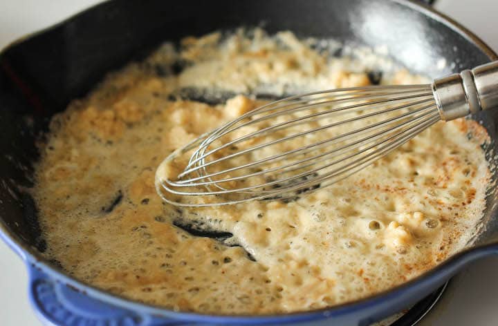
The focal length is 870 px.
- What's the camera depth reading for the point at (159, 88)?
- 47.2 cm
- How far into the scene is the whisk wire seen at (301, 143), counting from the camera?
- 42.9 cm
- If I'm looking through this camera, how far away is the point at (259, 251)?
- 37.7 cm
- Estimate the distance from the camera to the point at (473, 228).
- 37.6 cm
